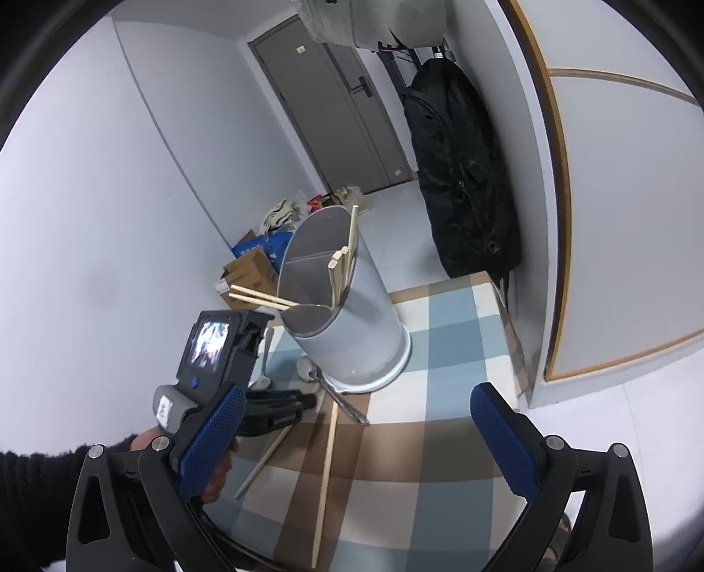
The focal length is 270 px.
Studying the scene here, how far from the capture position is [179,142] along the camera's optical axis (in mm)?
1038

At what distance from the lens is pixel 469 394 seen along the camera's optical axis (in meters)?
0.234

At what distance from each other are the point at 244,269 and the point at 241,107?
147.6 centimetres

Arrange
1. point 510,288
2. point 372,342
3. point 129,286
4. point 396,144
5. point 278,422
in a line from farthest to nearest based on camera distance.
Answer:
1. point 396,144
2. point 129,286
3. point 510,288
4. point 372,342
5. point 278,422

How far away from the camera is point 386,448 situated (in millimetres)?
229

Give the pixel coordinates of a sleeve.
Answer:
[53, 467]

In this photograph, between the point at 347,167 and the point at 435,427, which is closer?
the point at 435,427

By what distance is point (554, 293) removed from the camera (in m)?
0.323

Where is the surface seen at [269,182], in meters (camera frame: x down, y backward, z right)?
(-0.912, -1.800, -0.677)

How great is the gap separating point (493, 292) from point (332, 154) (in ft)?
7.953

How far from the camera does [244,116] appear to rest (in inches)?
61.76

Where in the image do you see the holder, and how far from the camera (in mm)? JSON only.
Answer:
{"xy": [352, 317], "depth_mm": 235}

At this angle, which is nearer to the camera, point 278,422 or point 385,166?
point 278,422

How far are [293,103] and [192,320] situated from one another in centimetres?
211.6

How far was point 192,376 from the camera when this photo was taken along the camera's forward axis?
0.639ft

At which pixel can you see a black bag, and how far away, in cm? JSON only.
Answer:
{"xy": [462, 176], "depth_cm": 36.6}

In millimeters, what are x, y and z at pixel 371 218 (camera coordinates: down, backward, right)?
(-621, -1892, 80)

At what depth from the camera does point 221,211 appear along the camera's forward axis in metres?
1.332

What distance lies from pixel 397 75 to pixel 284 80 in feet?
6.158

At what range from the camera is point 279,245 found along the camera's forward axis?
1.396m
